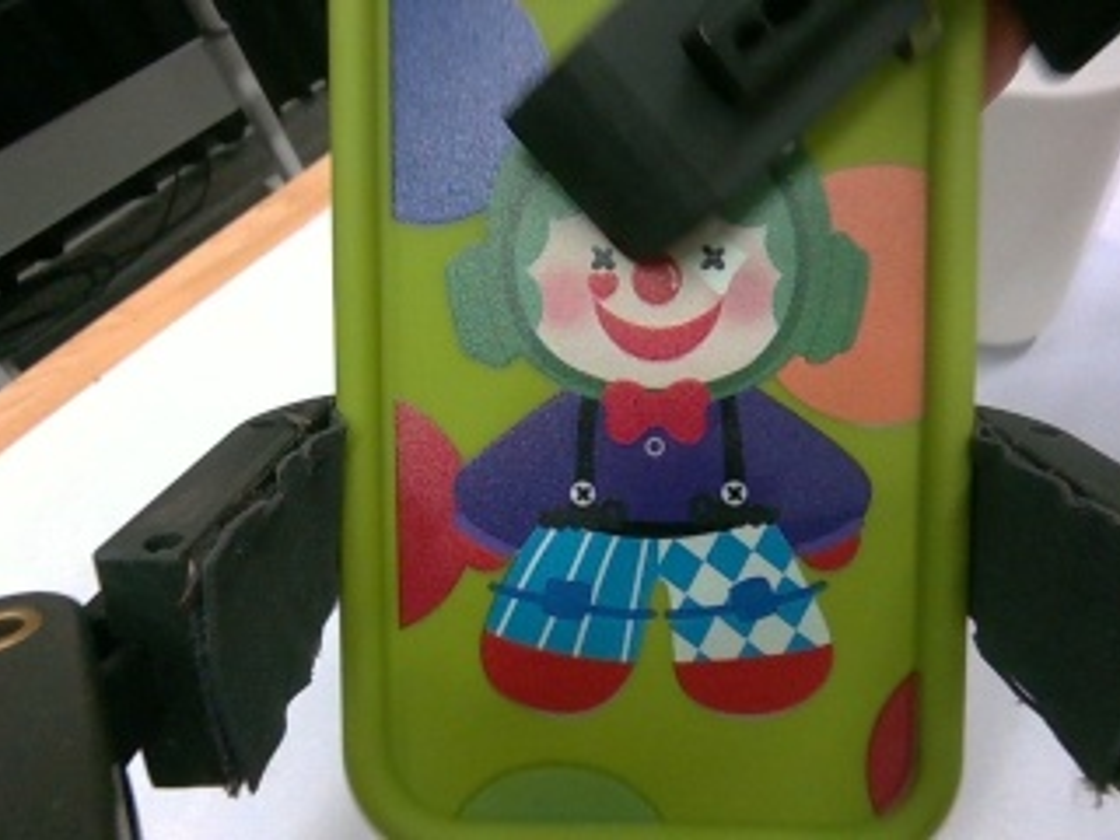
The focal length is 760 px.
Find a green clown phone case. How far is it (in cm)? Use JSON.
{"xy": [656, 502], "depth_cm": 8.5}
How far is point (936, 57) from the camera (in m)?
0.082
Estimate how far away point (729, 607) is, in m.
0.085
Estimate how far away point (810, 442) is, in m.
0.085
